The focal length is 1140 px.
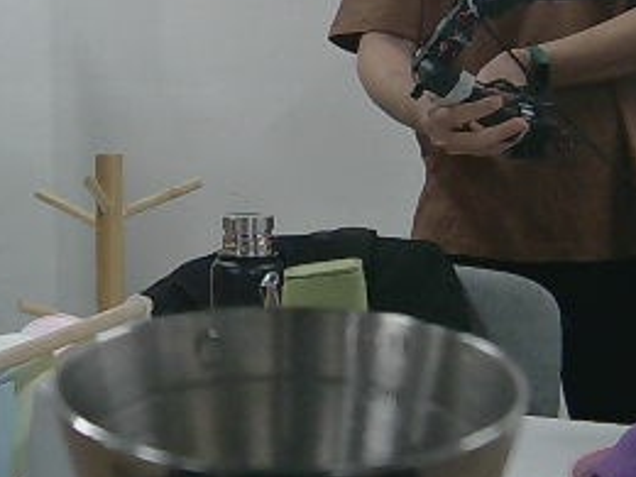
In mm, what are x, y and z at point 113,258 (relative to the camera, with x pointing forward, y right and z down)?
(971, -176, 17)

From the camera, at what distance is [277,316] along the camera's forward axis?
211 mm

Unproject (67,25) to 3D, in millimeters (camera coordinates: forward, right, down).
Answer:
(2660, -599, -510)

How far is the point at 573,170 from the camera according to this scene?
1.476m

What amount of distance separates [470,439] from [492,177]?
136.5cm

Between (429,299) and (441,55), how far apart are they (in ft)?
0.929

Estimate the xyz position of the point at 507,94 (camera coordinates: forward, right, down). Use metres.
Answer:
(1.332, 0.216, -0.167)

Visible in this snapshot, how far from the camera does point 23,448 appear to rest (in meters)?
0.767

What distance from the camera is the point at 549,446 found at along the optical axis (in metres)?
1.143

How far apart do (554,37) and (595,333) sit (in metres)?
0.378

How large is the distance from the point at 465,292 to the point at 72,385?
1.203 m

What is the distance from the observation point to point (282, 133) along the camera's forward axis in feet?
8.496

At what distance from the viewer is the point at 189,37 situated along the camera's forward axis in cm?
260.5

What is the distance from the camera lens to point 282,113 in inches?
101.70

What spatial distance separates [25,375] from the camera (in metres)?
0.755

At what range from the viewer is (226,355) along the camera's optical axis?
21.0 centimetres
